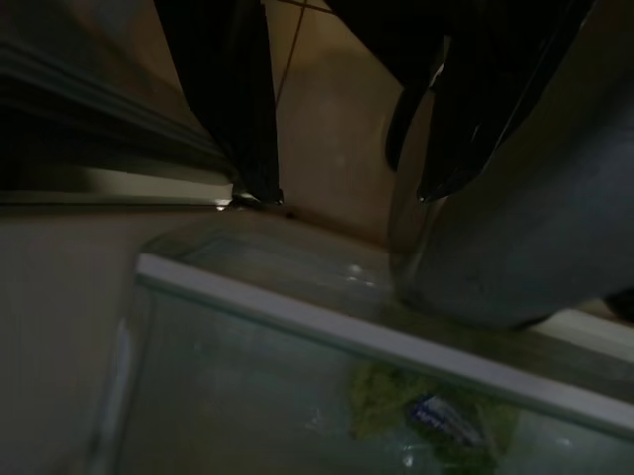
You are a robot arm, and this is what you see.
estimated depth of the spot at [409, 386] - 14.3 inches
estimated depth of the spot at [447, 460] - 14.7 inches
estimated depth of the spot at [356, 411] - 15.1 inches
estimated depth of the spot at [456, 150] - 3.3 inches
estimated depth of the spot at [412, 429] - 14.7 inches
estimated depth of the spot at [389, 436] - 15.0 inches
